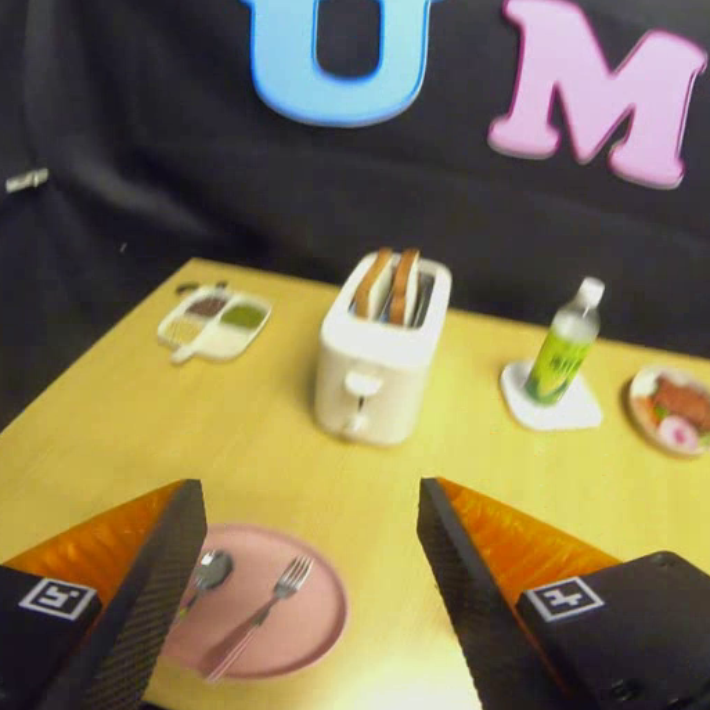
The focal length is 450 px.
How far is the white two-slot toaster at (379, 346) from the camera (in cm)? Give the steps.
True span ≈ 12.3 cm
Edges: (319, 330), (433, 362)
Span in pixels = √((433 - 319)² + (362 - 330)²) = 118 px
Distance = focal length · true span / span in pixels = 450 · 12.3 / 118 = 46.9 cm
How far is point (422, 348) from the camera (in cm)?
45.8
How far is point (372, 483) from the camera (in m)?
0.478
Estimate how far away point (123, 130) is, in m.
0.789
